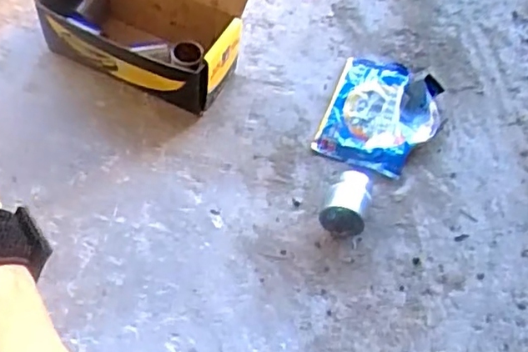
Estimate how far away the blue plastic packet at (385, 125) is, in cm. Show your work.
Edge pixels: (330, 99), (434, 135)
Actual size ≈ 10.5 cm
Size in pixels = √((434 - 330)² + (135 - 99)²) = 110 px
Focal length ≈ 600 px
Depth = focal length × actual size / size in pixels = 600 × 10.5 / 110 = 57.3 cm
